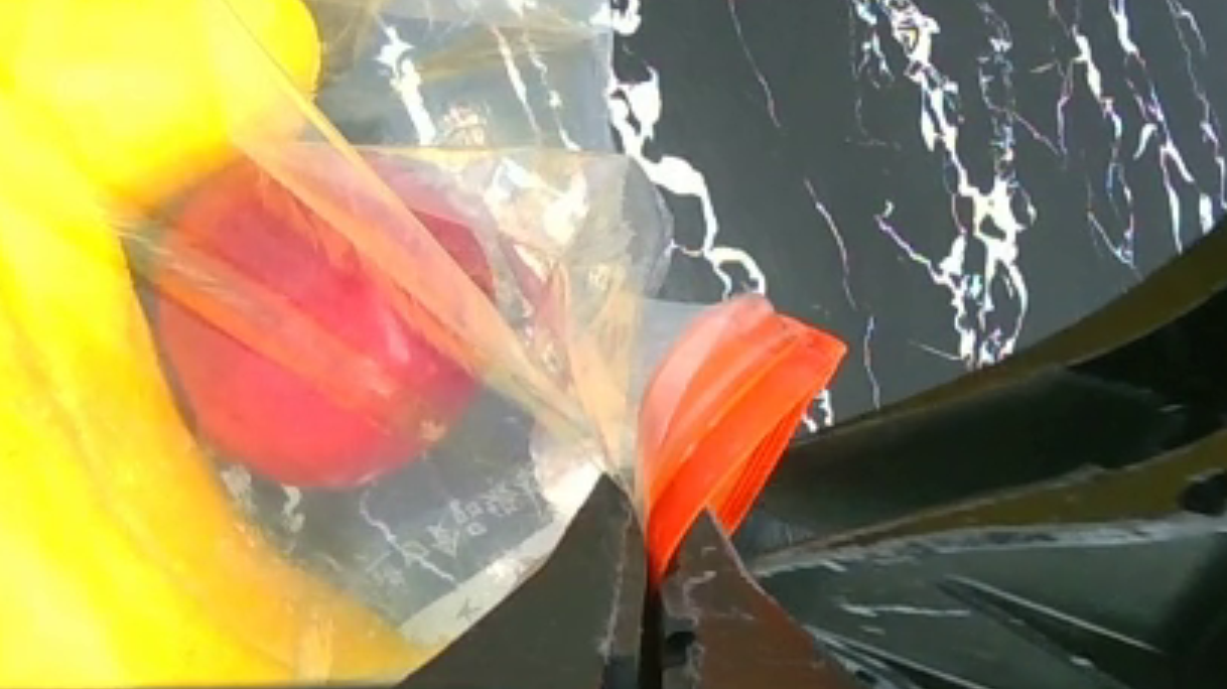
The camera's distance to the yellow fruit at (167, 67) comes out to 25.0 centimetres.
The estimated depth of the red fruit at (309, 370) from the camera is 24.4 centimetres.
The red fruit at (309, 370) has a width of 4.9 centimetres.
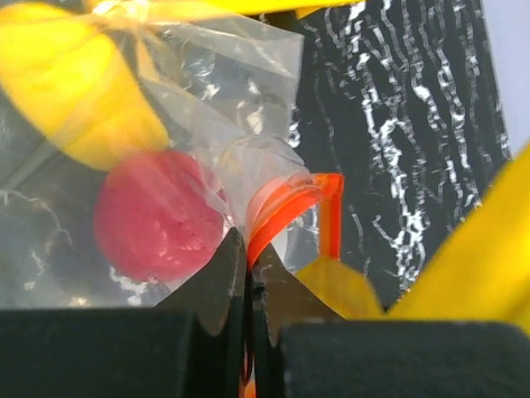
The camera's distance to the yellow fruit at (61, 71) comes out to 23.3 centimetres.
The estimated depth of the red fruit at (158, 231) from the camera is 23.2 centimetres.
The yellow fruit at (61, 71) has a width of 6.3 centimetres.
